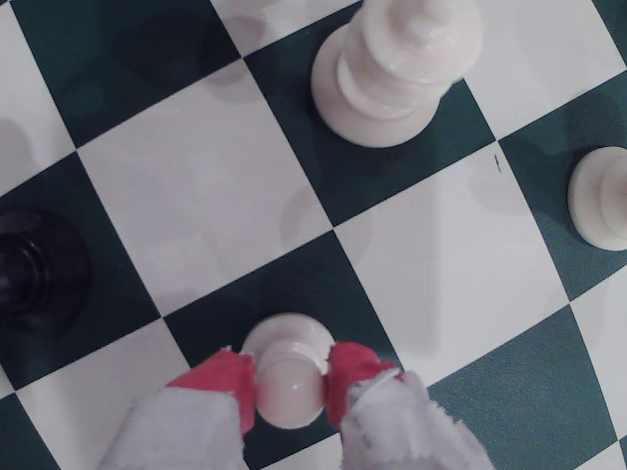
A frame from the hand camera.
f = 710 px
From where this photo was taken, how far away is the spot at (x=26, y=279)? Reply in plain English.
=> It's about 10.8cm away.
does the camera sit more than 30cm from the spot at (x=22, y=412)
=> no
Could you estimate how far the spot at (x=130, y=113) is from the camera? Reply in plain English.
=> Approximately 12.5cm.
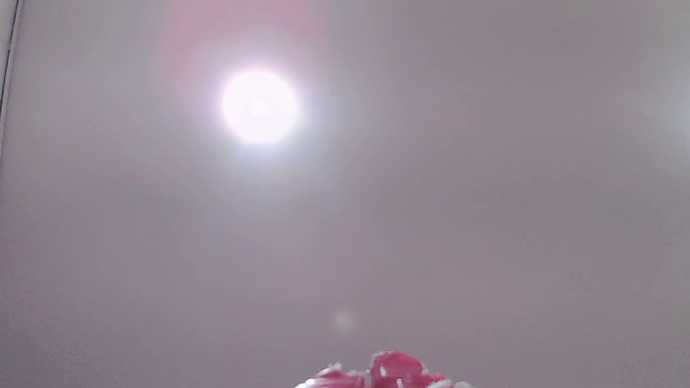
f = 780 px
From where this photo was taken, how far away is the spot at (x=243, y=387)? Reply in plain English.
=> It's about 43.2cm away.
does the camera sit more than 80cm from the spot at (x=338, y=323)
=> no
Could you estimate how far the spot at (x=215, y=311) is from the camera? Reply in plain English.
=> Approximately 44.1cm.
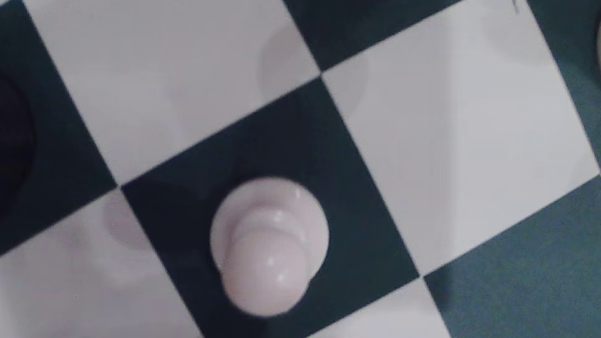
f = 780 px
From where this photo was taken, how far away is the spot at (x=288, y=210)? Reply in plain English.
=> It's about 11.2cm away.
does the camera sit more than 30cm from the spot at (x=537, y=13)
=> no
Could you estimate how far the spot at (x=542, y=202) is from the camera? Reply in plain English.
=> Approximately 12.2cm.
